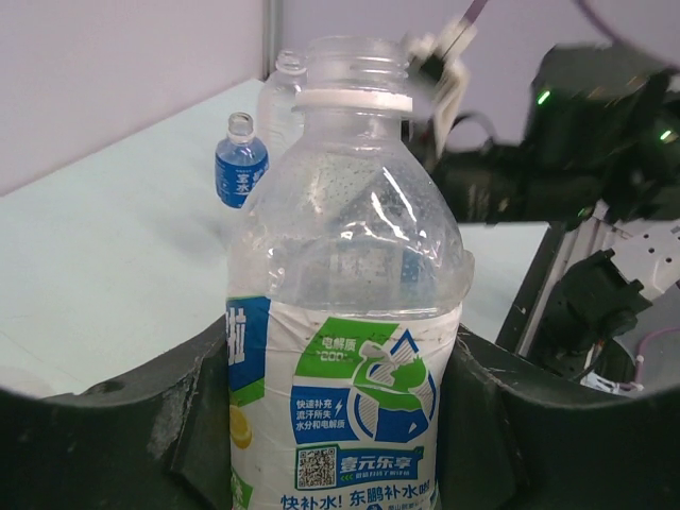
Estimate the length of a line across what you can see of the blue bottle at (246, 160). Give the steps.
Real size ≈ 6.0 cm
Endpoints: (216, 160), (268, 160)
Size in the image = 268 - 216 = 52 px
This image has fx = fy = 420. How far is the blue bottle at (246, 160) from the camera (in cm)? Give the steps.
Distance from the camera = focal length × real size / size in the image = 420 × 6.0 / 52 = 48.5 cm
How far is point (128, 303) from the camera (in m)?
0.521
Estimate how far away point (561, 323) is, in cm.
53.5
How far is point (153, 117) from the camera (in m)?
0.768
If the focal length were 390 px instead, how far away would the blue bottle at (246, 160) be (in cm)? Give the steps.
Distance from the camera = focal length × real size / size in the image = 390 × 6.0 / 52 = 45.0 cm
